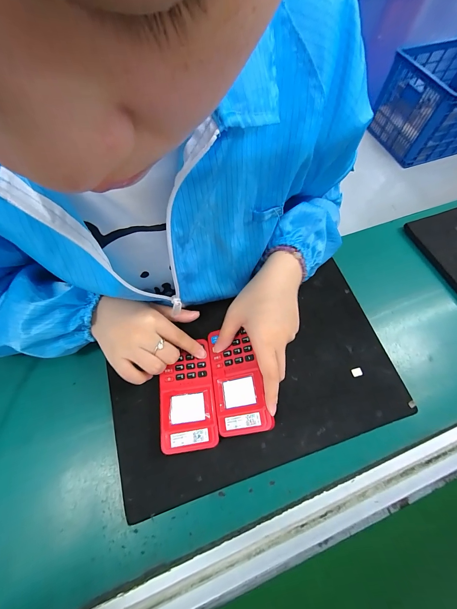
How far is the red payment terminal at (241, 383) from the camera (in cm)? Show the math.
Edge pixels: (241, 329), (254, 433)
Actual span ≈ 12.4 cm
Span in pixels = √((254 - 241)² + (433 - 329)²) = 105 px
Focal length ≈ 260 px
Depth = focal length × actual span / span in pixels = 260 × 12.4 / 105 = 30.7 cm
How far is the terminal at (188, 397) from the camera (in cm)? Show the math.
Edge pixels: (182, 352), (191, 451)
Actual span ≈ 11.4 cm
Span in pixels = √((191 - 182)² + (451 - 352)²) = 99 px
Depth = focal length × actual span / span in pixels = 260 × 11.4 / 99 = 29.9 cm
